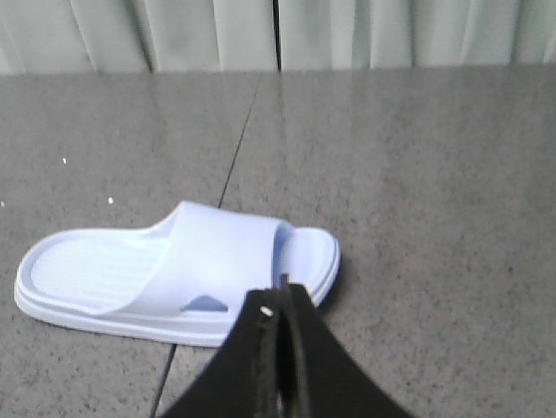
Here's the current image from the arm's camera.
foreground pick, pixel [498, 191] vs pixel [232, 60]: pixel [498, 191]
distance pixel [307, 244] to pixel [232, 60]: 442 mm
pixel [307, 244] z-depth: 376 mm
pixel [56, 1]-pixel [373, 336] closer to camera: pixel [373, 336]
lens-to-pixel [292, 278] distance: 354 mm
pixel [292, 278] → pixel [498, 191] length: 228 mm
